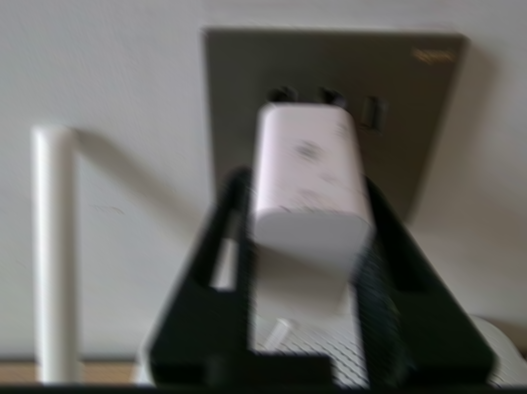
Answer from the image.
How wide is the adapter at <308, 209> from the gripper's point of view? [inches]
1.2
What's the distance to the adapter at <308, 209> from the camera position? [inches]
3.5
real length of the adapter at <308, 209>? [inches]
2.8
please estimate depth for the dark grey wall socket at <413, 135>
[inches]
5.5
